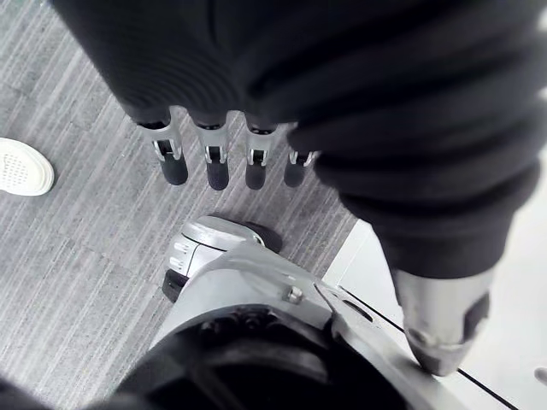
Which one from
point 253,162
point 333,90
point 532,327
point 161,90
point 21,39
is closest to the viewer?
point 333,90

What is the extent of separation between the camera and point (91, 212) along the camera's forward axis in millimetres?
567

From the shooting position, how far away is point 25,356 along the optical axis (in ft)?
1.912

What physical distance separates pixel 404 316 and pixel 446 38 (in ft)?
0.256

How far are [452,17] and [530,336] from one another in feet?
0.949

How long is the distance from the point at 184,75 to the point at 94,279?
0.661m

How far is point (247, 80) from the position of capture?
2.73 inches

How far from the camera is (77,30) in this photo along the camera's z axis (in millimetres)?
66

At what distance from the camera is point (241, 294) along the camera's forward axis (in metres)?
0.104

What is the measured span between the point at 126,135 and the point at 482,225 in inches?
25.71

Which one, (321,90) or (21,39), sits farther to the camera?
(21,39)

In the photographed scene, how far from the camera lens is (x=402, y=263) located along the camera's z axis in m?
0.072

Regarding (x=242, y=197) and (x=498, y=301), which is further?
(x=242, y=197)

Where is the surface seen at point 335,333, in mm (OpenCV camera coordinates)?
(16, 36, 78)

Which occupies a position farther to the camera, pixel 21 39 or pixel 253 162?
pixel 21 39

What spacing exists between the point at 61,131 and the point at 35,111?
65 millimetres

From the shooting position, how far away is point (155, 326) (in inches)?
23.46

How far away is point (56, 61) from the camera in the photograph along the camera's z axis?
543 millimetres

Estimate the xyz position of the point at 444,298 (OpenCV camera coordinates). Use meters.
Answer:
(0.045, 0.024, 0.072)

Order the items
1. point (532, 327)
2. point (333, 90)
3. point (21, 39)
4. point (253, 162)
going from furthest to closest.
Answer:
point (21, 39)
point (532, 327)
point (253, 162)
point (333, 90)

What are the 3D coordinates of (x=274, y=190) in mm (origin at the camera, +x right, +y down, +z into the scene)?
(-15, -51, 601)

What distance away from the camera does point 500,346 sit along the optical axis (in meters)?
0.238

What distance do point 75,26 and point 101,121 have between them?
614 mm
